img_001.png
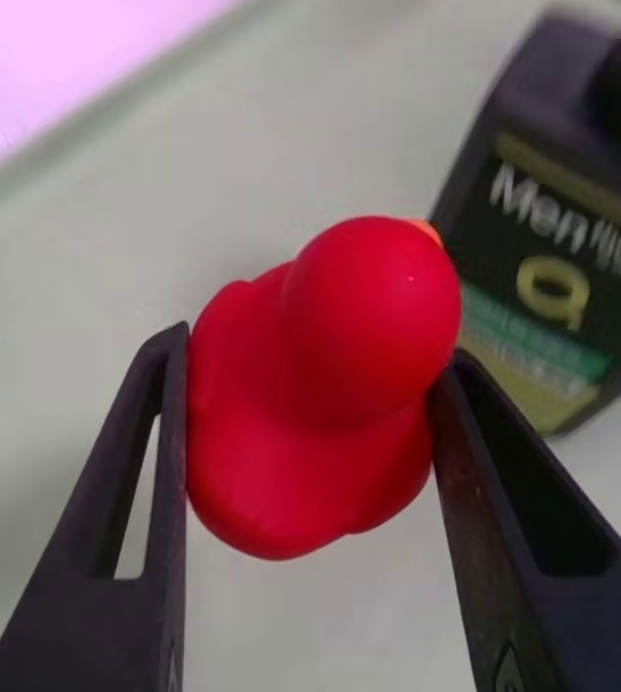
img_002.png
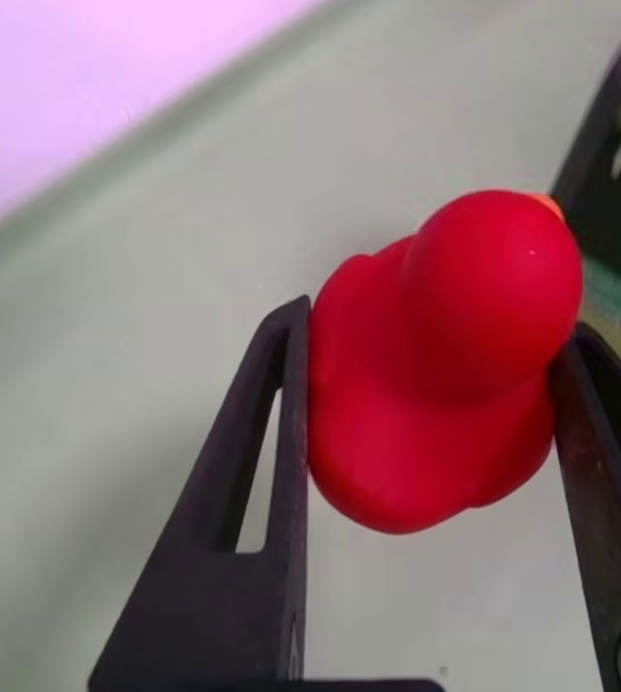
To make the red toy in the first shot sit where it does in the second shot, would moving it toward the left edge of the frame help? No
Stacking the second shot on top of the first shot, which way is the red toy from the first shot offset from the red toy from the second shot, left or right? Left
